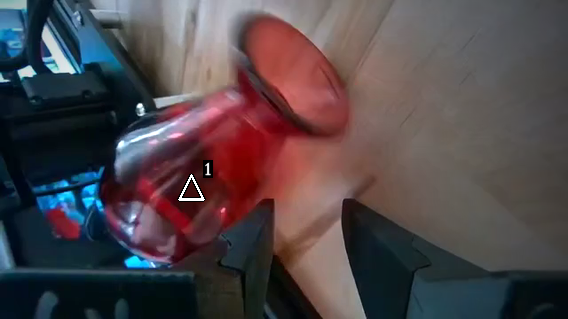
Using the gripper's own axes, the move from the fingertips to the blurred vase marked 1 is 0.046 meters to the left, 0.009 meters up and 0.004 meters forward.
